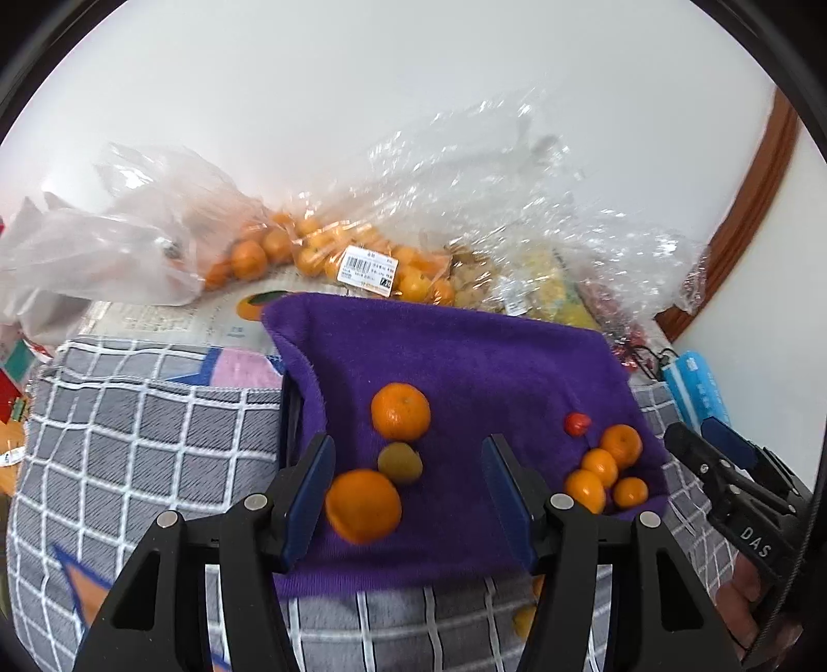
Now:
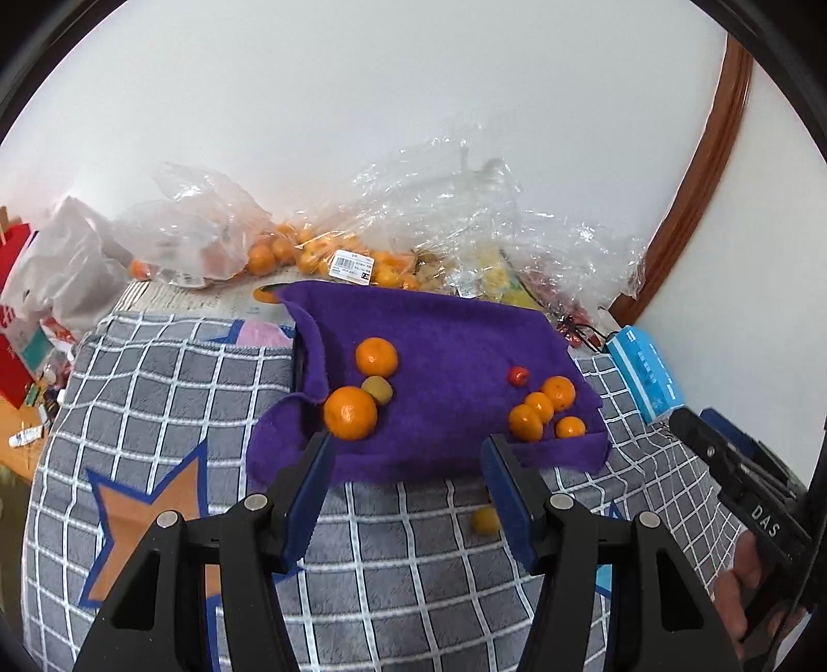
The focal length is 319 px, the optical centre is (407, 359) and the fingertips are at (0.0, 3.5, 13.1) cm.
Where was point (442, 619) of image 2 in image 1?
out of view
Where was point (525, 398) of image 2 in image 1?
[585, 456]
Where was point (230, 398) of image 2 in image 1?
[202, 467]
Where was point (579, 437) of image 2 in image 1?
[641, 504]
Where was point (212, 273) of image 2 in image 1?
[177, 286]
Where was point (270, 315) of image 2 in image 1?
[257, 339]
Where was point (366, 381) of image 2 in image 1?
[385, 450]
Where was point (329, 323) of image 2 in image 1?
[334, 354]
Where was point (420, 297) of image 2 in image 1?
[457, 315]
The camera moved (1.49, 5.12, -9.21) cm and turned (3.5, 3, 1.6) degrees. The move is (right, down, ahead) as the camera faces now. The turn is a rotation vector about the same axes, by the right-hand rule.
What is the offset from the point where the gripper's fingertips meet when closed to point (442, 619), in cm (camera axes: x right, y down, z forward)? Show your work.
In image 1: out of view, so can't triangulate
Depth ≈ 17.2 cm
Right of the camera ≈ 2.5 cm
Down from the camera ≈ 18.7 cm
Offset = (right, down, depth) − fingertips = (2.5, 18.7, 17.2) − (0.0, 3.5, 13.1) = (2.5, 15.2, 4.1) cm
Between the fingers? no
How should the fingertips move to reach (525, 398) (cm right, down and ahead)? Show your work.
In image 1: (585, 456)
Lens distortion: too large to triangulate
Depth ≈ 32.5 cm
Right of the camera ≈ 12.7 cm
Down from the camera ≈ 4.2 cm
Offset = (right, down, depth) − fingertips = (12.7, 4.2, 32.5) − (0.0, 3.5, 13.1) = (12.7, 0.7, 19.4) cm
Between the fingers? no
